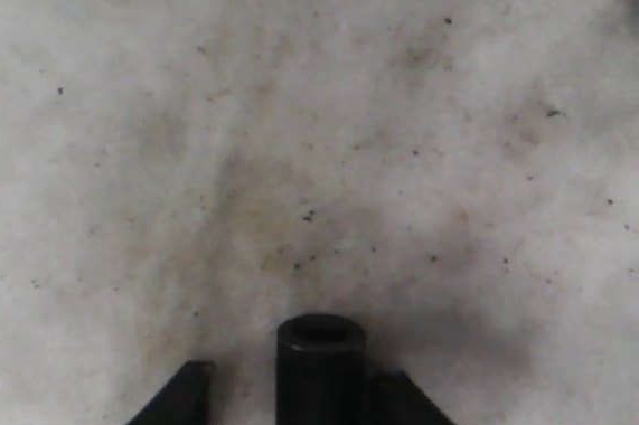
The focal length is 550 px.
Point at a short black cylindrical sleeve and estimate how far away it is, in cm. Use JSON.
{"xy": [320, 408], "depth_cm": 10.7}
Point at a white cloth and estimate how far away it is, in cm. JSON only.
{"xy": [260, 168], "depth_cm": 11.2}
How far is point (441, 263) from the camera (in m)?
0.11
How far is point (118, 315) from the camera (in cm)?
12.2
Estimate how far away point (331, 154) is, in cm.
11.0
